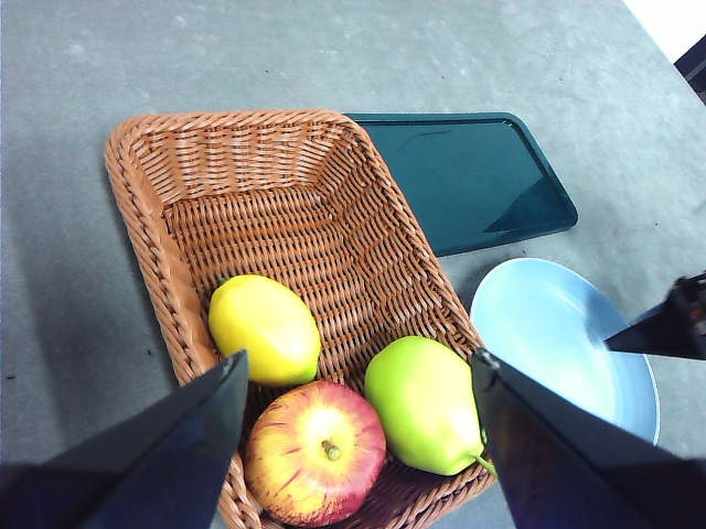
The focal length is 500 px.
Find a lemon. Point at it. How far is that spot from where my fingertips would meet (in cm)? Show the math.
Where the fingertips would meet: pixel (365, 385), depth ≈ 12.3 cm
Lemon: pixel (266, 326), depth ≈ 29.3 cm
Ahead = object depth - fingertip depth = 29.3 - 12.3 = 17.0 cm
Right of the fingertips ≈ -5.6 cm
Down from the fingertips ≈ 0.6 cm
Total distance = √(ahead² + right² + down²) = √(17.0² + (-5.6)² + 0.6²) = 17.9 cm
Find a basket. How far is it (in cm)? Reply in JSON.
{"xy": [149, 211], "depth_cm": 29.8}
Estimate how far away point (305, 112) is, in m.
0.395
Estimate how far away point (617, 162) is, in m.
0.677
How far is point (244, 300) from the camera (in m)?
0.298
